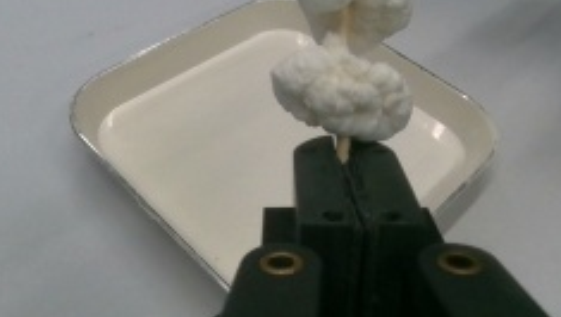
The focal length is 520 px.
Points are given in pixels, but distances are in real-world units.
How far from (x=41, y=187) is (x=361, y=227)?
0.171 m

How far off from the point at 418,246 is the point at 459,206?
0.513 ft

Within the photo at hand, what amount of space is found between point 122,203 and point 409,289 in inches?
6.20

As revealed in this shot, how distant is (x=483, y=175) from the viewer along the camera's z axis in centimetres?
23.9

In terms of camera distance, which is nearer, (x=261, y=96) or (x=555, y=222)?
(x=555, y=222)

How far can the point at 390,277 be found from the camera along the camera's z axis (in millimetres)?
80

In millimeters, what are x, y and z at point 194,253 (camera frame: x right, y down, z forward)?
(-30, 33, 182)

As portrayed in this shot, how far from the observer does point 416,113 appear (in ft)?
0.852

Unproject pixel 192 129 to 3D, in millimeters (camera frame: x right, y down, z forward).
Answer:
(-40, -13, 238)

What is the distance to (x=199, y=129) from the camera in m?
0.238

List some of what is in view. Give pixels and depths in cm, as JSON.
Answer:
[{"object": "thin wooden skewer", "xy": [342, 148], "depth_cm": 11.0}, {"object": "cream square tray", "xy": [187, 151], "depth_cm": 22.9}]

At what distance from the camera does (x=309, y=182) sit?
0.093m

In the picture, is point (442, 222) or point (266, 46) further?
point (266, 46)

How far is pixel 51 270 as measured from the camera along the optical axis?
0.189 meters

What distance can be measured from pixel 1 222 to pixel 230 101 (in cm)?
11.2

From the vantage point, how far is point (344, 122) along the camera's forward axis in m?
0.104

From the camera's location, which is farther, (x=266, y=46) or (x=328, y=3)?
(x=266, y=46)

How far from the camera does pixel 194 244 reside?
0.606 ft
